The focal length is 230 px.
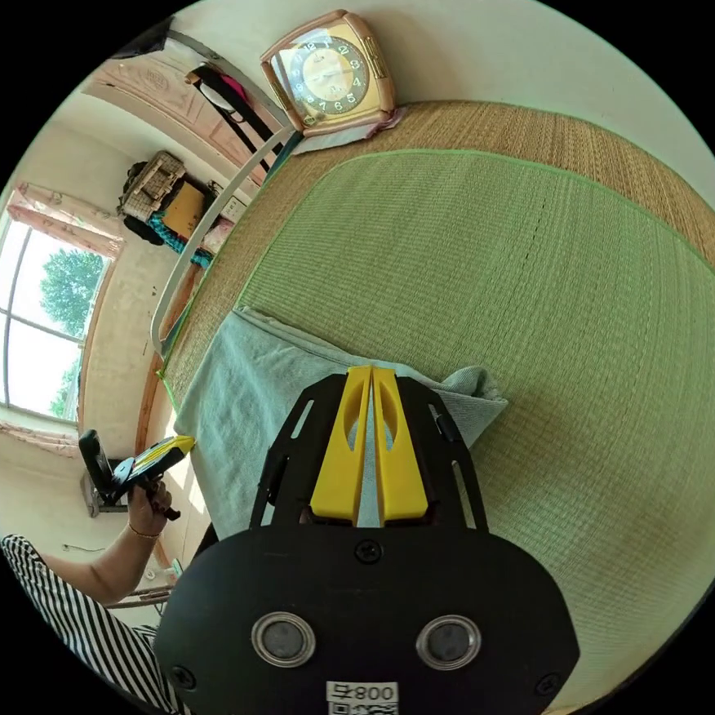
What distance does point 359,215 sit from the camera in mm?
308

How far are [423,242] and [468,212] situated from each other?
7.0 centimetres

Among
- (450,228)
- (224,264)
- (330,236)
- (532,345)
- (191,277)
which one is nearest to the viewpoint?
(532,345)

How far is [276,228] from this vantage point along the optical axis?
41.6cm

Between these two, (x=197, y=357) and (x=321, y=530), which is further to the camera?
(x=197, y=357)

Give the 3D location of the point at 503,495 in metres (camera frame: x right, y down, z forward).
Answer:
(0.125, 0.116, 0.149)

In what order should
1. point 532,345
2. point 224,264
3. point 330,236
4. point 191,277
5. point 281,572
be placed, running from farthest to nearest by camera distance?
1. point 191,277
2. point 224,264
3. point 330,236
4. point 532,345
5. point 281,572

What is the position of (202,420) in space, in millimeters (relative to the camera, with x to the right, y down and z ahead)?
(-253, 97, 314)

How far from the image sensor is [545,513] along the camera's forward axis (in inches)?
4.84

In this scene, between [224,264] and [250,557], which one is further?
[224,264]

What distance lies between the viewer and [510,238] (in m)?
0.194

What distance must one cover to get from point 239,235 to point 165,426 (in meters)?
2.222

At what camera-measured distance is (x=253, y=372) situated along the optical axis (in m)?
0.283

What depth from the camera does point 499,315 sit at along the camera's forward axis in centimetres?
18.7

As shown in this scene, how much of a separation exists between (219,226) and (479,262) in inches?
70.60

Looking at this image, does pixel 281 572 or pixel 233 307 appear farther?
pixel 233 307

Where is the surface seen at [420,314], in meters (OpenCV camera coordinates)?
(0.064, -0.044, 0.227)

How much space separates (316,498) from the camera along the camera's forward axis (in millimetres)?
59

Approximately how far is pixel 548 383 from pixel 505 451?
0.230ft

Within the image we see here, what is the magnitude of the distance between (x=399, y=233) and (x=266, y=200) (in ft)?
1.433

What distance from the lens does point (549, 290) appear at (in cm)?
16.6

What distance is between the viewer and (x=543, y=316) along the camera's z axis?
0.166 meters

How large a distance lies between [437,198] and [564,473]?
336 millimetres
